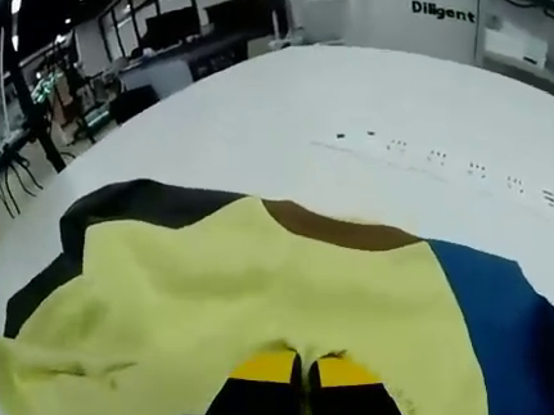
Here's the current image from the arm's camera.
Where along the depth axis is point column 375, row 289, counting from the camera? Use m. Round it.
About 0.13 metres
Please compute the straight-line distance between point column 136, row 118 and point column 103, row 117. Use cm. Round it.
About 353 centimetres
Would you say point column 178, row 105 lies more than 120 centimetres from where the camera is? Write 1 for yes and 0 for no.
0
